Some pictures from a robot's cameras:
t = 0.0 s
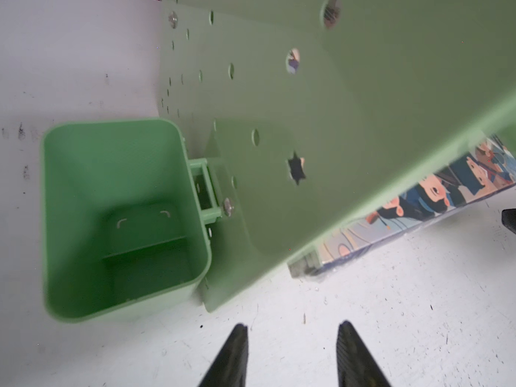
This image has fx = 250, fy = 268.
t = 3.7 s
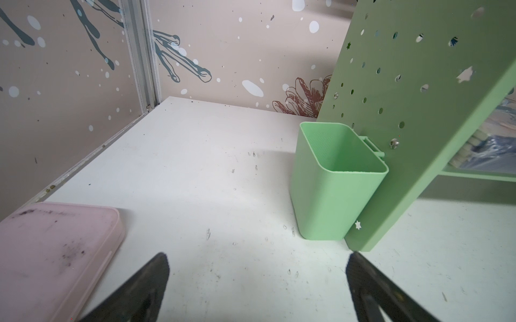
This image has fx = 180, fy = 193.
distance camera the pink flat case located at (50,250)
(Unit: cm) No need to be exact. about 14 cm
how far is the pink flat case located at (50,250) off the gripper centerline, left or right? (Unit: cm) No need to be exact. 16 cm left
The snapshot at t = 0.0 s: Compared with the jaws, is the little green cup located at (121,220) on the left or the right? left
